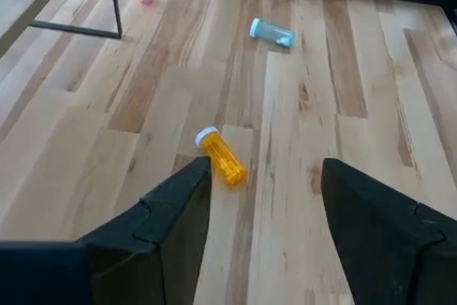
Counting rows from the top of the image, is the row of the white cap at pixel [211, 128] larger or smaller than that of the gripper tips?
Smaller.
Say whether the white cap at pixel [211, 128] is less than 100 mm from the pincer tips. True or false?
False.
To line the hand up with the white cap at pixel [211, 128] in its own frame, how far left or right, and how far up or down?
Left: 42 mm, then down: 81 mm.
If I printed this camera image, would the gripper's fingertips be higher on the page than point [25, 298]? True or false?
True.
